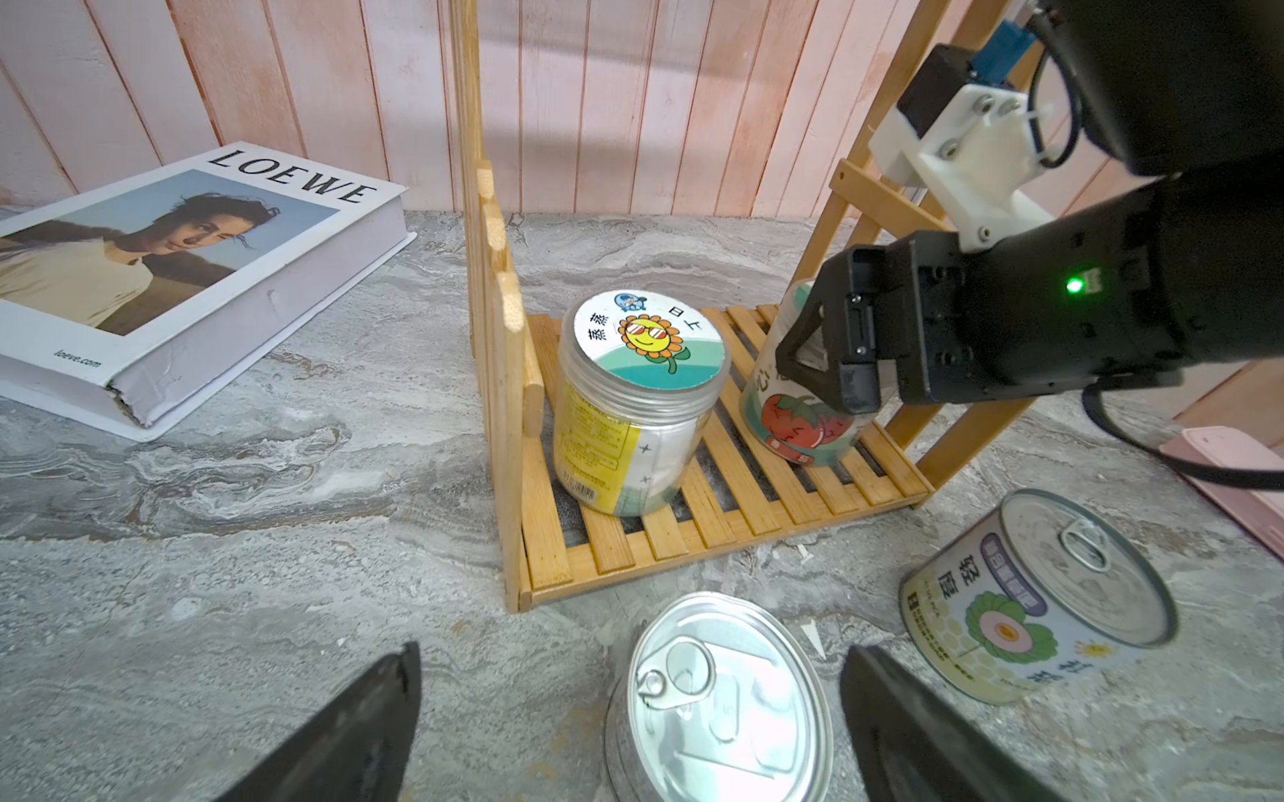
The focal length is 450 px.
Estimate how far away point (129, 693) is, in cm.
17.8
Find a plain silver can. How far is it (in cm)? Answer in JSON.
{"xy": [723, 702], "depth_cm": 15.9}
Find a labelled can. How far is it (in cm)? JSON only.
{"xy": [1035, 598], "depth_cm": 19.6}
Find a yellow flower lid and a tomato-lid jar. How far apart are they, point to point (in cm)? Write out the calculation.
Yellow flower lid: pixel (643, 390), depth ≈ 19.1 cm
Tomato-lid jar: pixel (794, 423), depth ≈ 28.0 cm
Offset across the image ≈ 9.8 cm
Depth offset = 28.0 - 19.1 = 8.9 cm
Total distance = sqrt(offset across the image^2 + depth offset^2) = sqrt(9.8^2 + 8.9^2) = 13.2 cm
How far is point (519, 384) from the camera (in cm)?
12.2
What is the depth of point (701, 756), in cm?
14.8
